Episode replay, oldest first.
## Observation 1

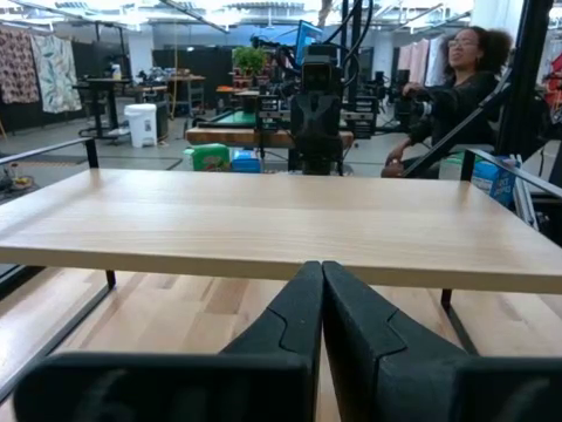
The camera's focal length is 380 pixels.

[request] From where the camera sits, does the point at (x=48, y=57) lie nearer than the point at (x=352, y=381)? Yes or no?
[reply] no
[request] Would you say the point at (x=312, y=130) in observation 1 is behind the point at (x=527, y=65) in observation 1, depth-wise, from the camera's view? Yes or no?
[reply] no
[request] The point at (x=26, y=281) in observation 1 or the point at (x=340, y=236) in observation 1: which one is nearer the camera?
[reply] the point at (x=340, y=236) in observation 1
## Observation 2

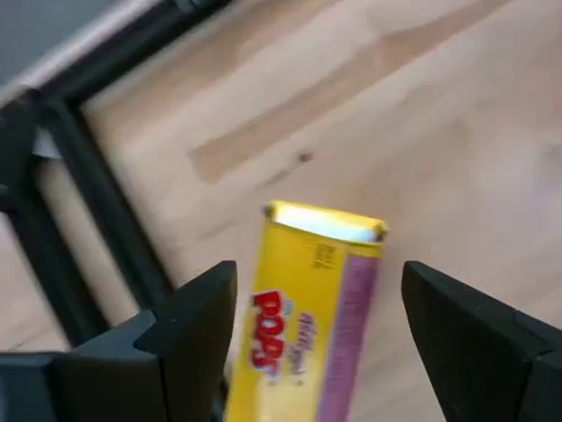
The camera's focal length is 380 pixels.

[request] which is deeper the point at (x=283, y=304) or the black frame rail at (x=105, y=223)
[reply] the black frame rail at (x=105, y=223)
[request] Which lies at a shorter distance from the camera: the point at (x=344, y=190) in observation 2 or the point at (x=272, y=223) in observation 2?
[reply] the point at (x=272, y=223) in observation 2
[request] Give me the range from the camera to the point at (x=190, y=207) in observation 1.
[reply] 31.0 cm
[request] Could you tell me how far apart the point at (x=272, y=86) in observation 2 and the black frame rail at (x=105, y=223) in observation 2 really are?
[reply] 13.7 cm
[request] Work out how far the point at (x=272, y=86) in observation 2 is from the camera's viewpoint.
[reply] 24.1 cm
